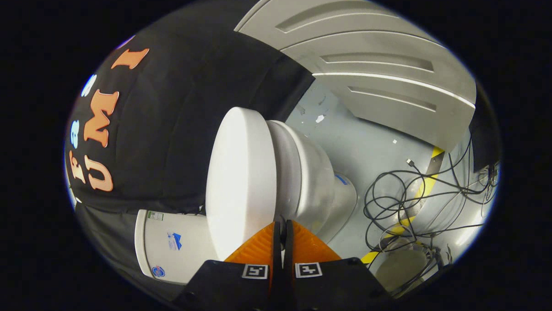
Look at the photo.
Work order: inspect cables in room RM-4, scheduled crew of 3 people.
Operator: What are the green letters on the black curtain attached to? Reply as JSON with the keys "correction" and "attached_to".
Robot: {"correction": "The large letters are orange, not green", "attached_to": "black curtain"}
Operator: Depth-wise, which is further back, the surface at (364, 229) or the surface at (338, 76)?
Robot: the surface at (364, 229)
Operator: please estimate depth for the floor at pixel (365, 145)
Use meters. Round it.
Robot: approx. 0.50 metres
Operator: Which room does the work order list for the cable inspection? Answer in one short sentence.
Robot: The work order lists room RM-4.
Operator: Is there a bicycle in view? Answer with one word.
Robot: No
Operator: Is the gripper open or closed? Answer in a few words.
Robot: Closed, or very nearly so.
